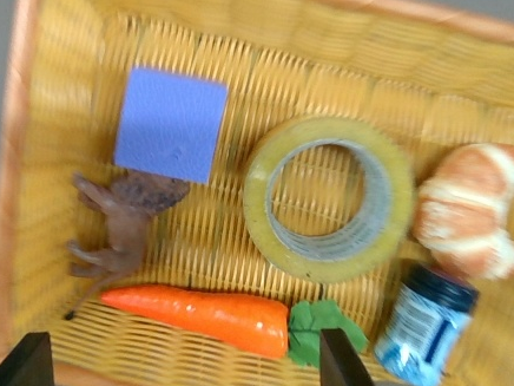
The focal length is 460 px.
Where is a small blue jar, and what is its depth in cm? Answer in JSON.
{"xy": [423, 325], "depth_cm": 31.4}
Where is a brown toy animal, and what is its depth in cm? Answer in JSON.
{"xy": [120, 222], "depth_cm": 32.3}
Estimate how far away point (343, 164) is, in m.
0.343
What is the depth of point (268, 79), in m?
0.334
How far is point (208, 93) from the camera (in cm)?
27.8
